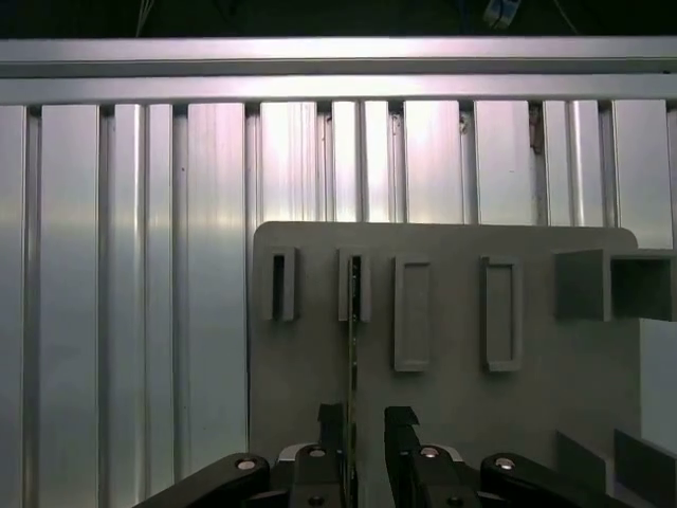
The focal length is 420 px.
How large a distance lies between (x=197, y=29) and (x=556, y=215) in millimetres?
1110

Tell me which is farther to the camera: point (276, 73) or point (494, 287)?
point (276, 73)

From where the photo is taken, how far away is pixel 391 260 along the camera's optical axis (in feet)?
0.71

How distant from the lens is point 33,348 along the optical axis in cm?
22.2

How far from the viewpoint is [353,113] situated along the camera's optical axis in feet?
0.76

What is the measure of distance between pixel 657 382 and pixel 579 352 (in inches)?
2.01

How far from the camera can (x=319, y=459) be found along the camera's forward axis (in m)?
0.11

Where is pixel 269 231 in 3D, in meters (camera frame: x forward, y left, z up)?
(0.221, 0.036, 0.015)

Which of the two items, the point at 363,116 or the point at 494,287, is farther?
the point at 363,116

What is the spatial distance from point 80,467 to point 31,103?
19.8 centimetres

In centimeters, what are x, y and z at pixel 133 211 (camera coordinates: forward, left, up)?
(22.7, 11.1, 2.7)

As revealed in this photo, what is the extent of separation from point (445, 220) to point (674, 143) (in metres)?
0.14

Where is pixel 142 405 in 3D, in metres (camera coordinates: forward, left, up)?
(0.222, 0.104, -0.078)

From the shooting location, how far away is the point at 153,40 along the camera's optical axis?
0.23 m

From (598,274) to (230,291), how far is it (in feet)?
0.59

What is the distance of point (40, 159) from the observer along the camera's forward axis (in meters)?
0.23

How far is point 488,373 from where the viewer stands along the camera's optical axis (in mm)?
218

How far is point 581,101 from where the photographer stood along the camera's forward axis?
235 millimetres

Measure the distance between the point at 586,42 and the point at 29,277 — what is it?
336 millimetres

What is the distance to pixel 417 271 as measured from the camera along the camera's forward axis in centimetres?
21.2
